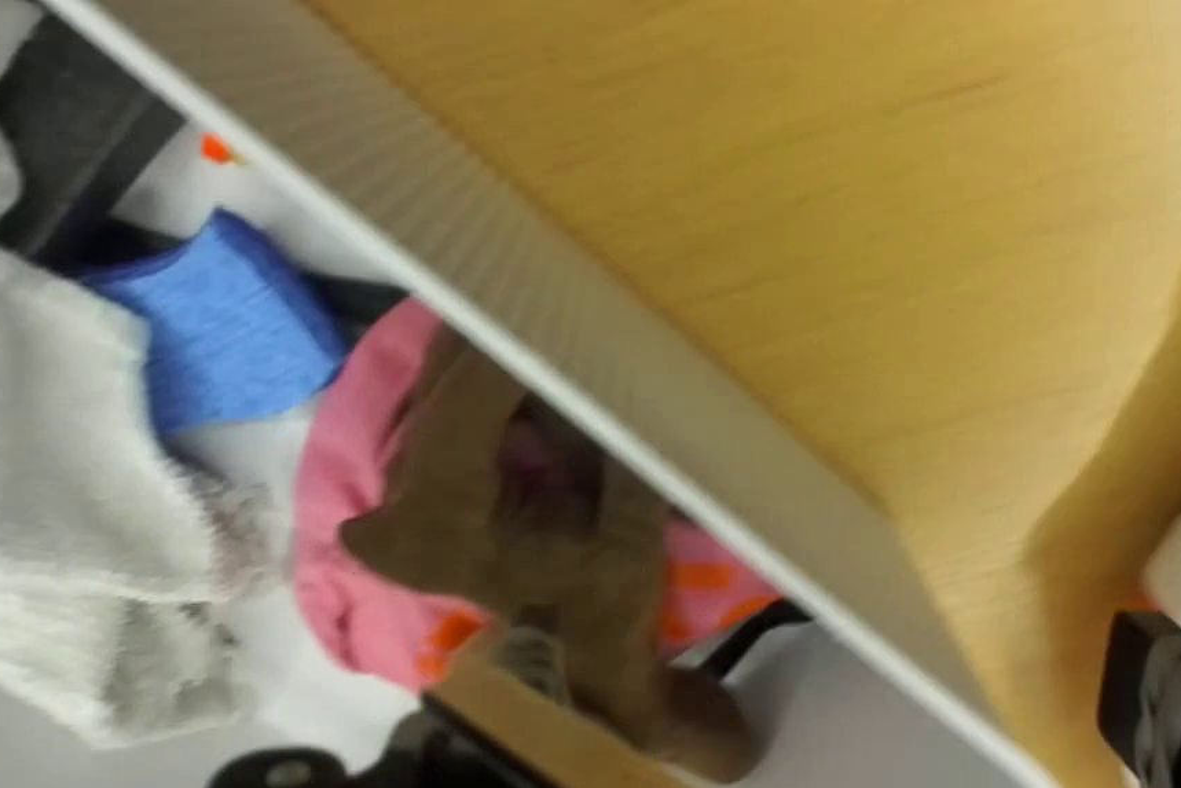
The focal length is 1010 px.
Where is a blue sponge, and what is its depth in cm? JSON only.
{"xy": [246, 352], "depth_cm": 35.9}
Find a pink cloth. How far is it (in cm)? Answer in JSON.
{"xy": [393, 630], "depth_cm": 41.3}
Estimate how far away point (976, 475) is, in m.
0.40
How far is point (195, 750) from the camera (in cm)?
48.2
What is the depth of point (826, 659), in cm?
43.7
